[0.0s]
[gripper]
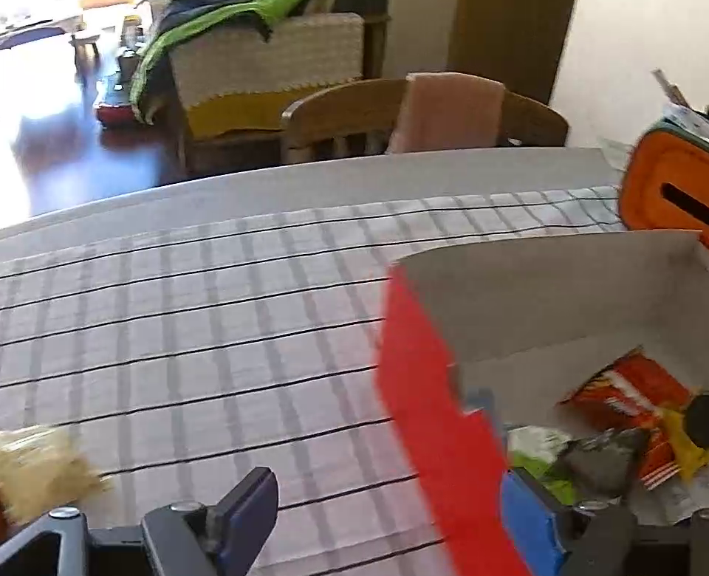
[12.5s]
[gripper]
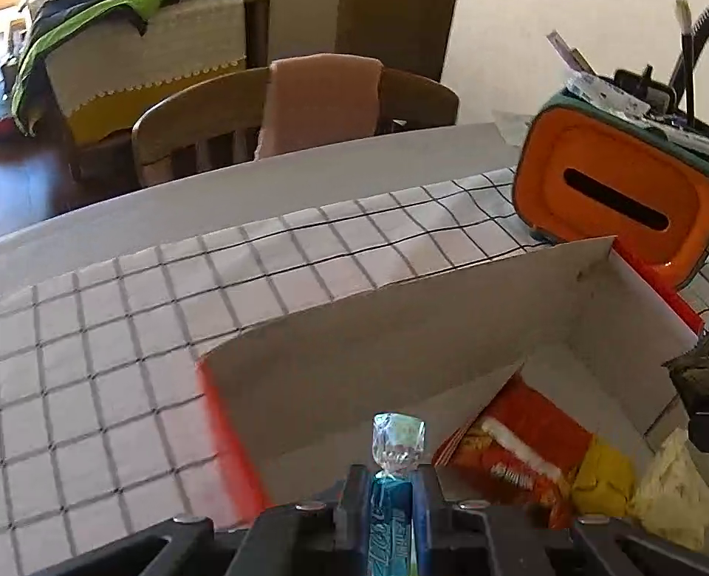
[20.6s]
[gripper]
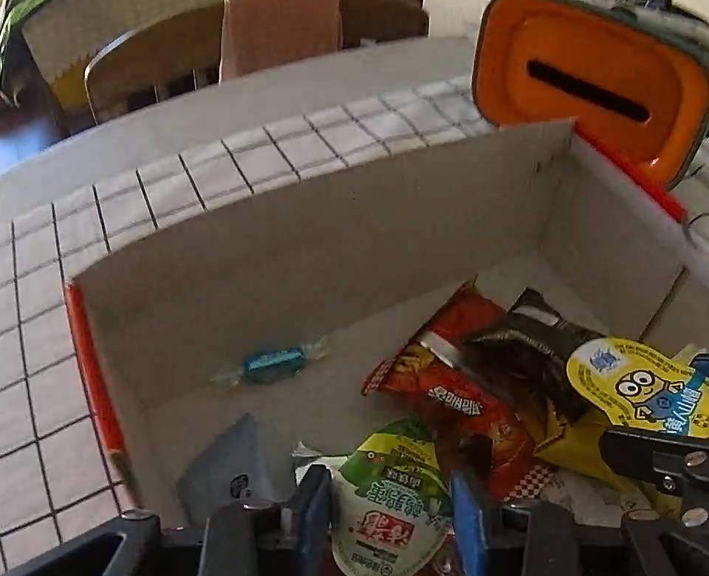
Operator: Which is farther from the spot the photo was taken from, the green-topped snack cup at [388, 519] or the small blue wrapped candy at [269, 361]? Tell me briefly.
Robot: Probably the small blue wrapped candy.
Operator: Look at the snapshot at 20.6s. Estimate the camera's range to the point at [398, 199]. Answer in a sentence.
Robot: I'd estimate 28.1 cm.
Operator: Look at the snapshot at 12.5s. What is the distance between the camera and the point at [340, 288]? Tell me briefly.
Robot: Maybe 45.1 cm.
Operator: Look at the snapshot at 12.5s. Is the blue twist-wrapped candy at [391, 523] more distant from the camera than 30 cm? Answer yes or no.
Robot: No
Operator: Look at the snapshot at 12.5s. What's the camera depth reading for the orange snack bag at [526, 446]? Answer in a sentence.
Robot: It's 30.6 cm away.
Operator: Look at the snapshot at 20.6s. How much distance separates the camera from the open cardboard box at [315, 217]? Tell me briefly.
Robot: Depth: 26.4 cm.
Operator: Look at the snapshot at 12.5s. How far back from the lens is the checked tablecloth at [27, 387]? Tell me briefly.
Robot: 35.3 cm from the camera.
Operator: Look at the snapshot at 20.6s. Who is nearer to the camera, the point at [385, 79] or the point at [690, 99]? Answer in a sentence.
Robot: The closer one is the point at [690, 99].
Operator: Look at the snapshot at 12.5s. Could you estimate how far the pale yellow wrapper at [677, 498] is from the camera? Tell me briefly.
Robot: 26.5 cm, roughly.
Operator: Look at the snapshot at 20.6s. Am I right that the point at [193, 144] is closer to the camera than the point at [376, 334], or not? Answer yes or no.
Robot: No
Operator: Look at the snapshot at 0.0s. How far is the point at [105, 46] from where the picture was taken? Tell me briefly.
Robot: 354.4 cm or so.
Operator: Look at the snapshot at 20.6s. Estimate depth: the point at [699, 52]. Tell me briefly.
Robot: About 31.0 cm.
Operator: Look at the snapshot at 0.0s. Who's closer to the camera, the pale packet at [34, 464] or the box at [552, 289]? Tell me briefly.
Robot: Should be the pale packet.
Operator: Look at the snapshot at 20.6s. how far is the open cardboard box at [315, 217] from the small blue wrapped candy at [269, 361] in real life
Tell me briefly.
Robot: About 8.4 cm.
